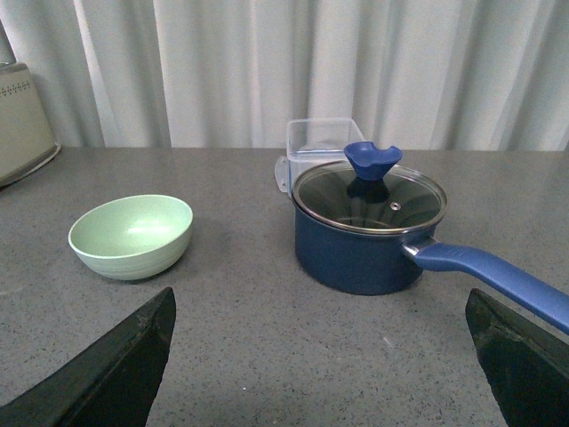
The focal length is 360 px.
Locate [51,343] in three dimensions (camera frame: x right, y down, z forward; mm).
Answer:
(-220, 119, 330)

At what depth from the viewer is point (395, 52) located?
0.69 meters

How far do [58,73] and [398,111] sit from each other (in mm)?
710

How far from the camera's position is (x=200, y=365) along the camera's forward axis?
31.1 centimetres

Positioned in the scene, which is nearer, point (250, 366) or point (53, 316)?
point (250, 366)

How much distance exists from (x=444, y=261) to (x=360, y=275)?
0.09 meters

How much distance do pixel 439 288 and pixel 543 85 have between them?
62.2cm

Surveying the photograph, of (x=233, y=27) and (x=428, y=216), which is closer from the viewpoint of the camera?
(x=428, y=216)

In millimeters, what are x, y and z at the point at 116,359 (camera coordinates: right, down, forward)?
(-34, 29, 71)

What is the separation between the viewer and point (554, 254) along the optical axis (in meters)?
0.45

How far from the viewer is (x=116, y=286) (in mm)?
398

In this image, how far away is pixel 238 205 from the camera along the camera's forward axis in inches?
22.13

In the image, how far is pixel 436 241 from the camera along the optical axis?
346 mm

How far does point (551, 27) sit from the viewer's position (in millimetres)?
685

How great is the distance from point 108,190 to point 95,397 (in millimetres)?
616

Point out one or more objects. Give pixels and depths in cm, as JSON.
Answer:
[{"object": "lidded pot", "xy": [356, 253], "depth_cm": 35.3}, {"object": "green bowl", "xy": [132, 235], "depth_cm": 46.0}]

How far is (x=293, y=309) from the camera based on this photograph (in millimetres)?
369

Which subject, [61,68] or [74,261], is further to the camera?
[61,68]
